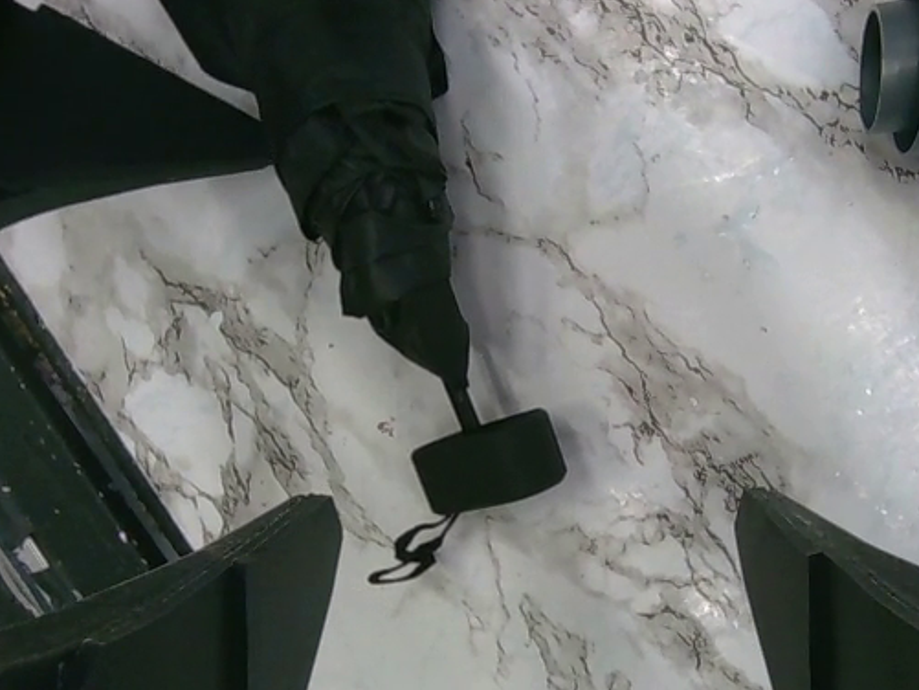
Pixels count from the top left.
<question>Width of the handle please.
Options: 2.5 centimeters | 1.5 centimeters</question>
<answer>2.5 centimeters</answer>
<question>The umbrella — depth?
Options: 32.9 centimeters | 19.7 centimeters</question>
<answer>19.7 centimeters</answer>
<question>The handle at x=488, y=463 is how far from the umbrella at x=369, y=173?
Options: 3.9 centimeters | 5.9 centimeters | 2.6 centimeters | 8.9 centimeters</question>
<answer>8.9 centimeters</answer>
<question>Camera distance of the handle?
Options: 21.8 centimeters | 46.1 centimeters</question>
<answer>21.8 centimeters</answer>
